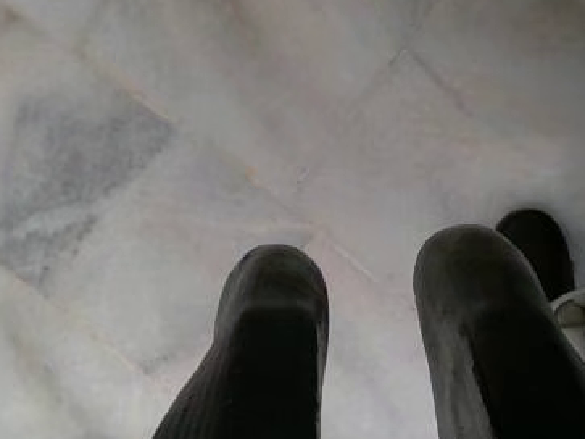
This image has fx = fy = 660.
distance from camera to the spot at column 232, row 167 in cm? About 69.5 cm
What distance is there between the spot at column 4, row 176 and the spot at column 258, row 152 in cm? About 30.7 cm
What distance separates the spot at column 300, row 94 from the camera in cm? About 67.2 cm
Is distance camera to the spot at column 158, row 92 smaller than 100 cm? Yes
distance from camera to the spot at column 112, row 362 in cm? About 75.8 cm
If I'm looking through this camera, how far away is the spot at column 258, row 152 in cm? About 68.7 cm
